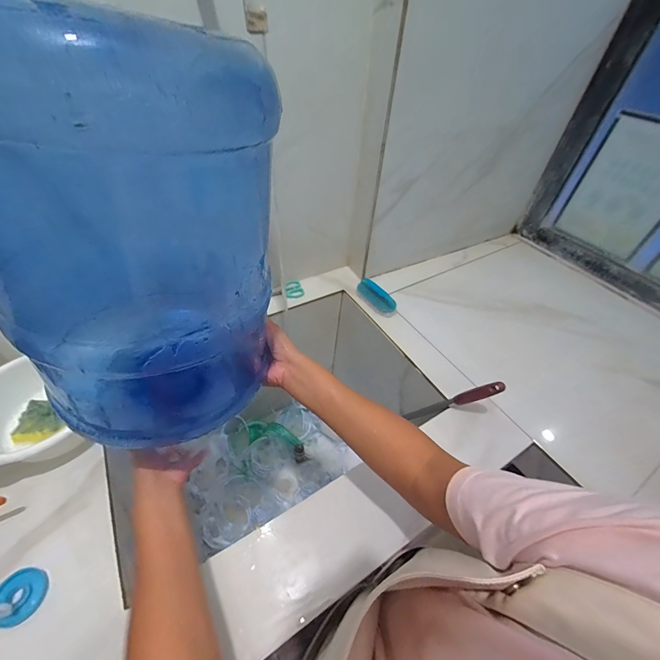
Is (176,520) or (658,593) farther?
(176,520)

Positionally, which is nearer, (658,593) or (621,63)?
(658,593)

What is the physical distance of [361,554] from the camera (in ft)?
1.500

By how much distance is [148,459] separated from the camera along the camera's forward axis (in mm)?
426

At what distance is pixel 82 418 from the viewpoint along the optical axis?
0.327 metres

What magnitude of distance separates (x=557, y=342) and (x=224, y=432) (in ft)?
3.074

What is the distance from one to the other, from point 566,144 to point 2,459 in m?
1.337

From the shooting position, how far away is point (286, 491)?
0.864 meters

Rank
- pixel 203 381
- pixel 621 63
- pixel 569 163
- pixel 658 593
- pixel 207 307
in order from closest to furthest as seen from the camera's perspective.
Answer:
1. pixel 658 593
2. pixel 207 307
3. pixel 203 381
4. pixel 621 63
5. pixel 569 163

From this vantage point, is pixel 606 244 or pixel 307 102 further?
pixel 606 244

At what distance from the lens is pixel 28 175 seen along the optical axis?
8.72 inches

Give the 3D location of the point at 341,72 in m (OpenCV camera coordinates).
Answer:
(0.023, -0.523, 0.643)

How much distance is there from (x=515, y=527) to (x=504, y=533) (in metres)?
0.011

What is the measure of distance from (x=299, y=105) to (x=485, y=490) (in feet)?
2.652

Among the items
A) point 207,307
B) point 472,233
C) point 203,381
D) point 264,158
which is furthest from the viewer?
point 472,233

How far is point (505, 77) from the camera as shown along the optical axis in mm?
702

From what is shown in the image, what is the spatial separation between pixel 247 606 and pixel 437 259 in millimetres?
965

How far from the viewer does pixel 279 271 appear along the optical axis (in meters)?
0.918

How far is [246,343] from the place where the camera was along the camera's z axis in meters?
0.407

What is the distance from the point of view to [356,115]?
670mm

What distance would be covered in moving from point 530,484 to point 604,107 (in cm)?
97.2

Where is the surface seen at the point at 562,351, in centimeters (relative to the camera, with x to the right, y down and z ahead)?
(61.4, 5.6, 83.8)

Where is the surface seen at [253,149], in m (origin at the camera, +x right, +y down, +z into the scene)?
(-0.069, -0.164, 0.288)
